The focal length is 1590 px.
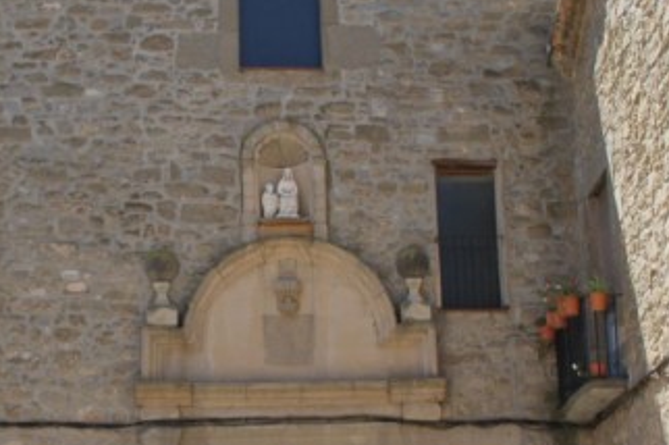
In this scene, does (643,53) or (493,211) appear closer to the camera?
(643,53)

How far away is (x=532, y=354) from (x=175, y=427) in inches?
127

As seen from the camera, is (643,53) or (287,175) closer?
(643,53)

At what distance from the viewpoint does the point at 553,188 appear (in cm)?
1482

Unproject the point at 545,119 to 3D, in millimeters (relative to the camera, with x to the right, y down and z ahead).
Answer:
(1929, -942, 15012)

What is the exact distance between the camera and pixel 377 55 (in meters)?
15.0

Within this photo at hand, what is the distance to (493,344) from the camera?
47.0 ft

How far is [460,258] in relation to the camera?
14725 mm

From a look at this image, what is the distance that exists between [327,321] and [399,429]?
3.77ft

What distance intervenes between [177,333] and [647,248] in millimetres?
4143

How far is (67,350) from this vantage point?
45.9 feet

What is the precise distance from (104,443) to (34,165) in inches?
105

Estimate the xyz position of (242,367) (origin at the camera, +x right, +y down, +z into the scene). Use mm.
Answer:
(-817, 1278, 14075)

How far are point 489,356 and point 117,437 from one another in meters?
3.37

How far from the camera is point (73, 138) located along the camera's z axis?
14562 mm

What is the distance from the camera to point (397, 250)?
571 inches

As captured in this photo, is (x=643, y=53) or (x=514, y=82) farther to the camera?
(x=514, y=82)

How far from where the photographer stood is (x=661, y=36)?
11929 millimetres

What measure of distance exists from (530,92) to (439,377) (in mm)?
2894

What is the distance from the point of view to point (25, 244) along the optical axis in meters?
14.3

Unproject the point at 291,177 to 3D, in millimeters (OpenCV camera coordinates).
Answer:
(-392, -407, 14605)
